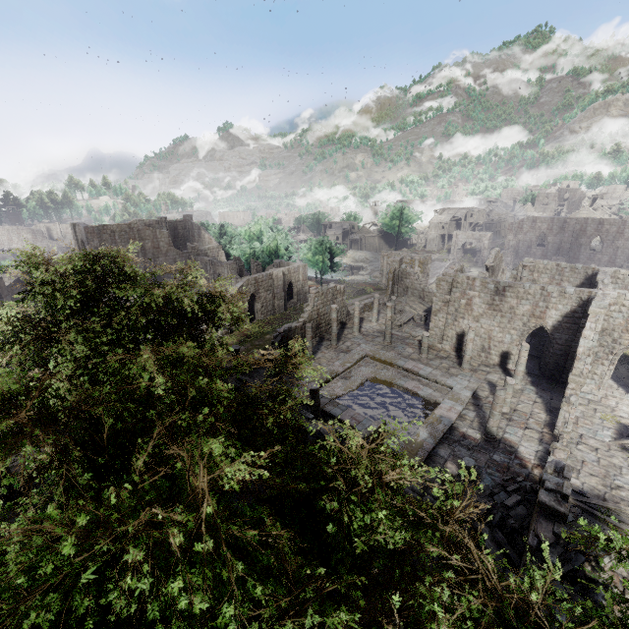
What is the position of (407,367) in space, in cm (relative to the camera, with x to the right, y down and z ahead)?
(729, 413, 2469)

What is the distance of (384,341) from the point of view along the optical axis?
1146 inches

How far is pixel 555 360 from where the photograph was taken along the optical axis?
22953mm

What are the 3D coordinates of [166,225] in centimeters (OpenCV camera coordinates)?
(-2690, -1617, 5719)

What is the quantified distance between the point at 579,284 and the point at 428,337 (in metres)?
15.3

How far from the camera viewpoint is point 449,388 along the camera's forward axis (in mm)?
22625

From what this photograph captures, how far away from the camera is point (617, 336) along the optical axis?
20.3 meters

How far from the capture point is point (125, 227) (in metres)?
44.3

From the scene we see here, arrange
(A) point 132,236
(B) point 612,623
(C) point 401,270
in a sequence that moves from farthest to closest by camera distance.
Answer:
(A) point 132,236
(C) point 401,270
(B) point 612,623

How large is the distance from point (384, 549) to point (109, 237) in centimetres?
4995

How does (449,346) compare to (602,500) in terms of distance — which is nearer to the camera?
(602,500)

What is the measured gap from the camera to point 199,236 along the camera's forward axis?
194 ft

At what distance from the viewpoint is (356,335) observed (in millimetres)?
31047

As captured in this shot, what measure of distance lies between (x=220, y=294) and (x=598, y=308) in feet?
69.5

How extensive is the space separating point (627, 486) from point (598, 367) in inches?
362

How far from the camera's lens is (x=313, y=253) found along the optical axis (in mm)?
50312

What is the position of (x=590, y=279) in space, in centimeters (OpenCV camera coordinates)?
(2441, -309, 2784)

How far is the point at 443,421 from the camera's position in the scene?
18797 millimetres

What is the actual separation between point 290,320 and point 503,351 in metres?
23.7

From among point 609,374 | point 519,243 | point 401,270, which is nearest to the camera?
point 609,374

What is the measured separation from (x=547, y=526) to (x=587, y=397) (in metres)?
16.2

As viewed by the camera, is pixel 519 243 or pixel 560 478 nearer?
pixel 560 478

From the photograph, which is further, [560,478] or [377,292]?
[377,292]
